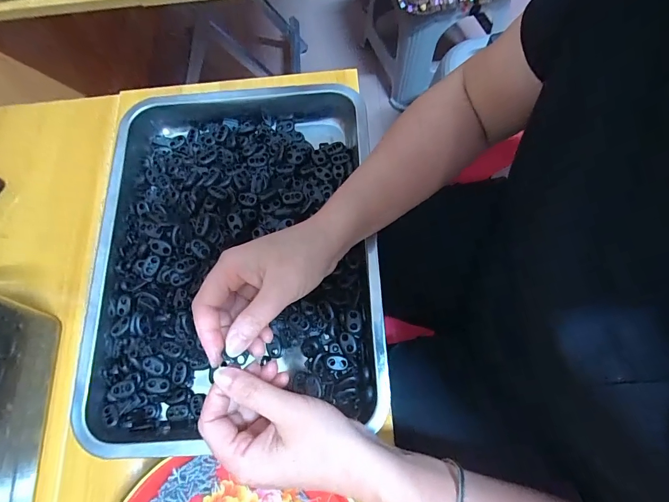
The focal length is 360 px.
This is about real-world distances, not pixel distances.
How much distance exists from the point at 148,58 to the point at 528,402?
1.366m

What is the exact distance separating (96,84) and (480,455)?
1.483 metres

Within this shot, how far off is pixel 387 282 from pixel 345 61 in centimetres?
133.4

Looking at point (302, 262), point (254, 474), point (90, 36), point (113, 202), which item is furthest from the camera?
point (90, 36)

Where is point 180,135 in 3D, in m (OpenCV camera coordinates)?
(-0.185, -0.140, 0.438)

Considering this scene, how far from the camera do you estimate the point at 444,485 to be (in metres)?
0.232

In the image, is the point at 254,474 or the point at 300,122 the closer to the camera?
the point at 254,474

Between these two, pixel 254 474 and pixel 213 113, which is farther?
pixel 213 113

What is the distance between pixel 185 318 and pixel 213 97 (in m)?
0.246

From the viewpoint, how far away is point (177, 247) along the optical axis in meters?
0.347

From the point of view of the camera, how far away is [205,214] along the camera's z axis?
13.78 inches

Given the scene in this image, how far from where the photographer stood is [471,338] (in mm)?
395

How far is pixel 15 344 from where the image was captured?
32.7 cm

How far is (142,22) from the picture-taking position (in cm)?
100.6

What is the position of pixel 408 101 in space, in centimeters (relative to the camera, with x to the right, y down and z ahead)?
(23.1, -46.6, 113.4)

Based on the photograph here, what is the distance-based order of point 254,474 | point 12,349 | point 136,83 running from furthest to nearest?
point 136,83
point 12,349
point 254,474

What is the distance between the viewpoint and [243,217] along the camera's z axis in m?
0.365

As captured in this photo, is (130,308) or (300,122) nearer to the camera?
(130,308)

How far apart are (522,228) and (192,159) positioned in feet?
1.195

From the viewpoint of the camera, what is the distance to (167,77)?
4.247ft

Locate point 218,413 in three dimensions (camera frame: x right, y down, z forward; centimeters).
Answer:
(-7.6, 10.6, 23.8)

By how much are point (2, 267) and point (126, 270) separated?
0.184 meters

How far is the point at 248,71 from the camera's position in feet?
3.597
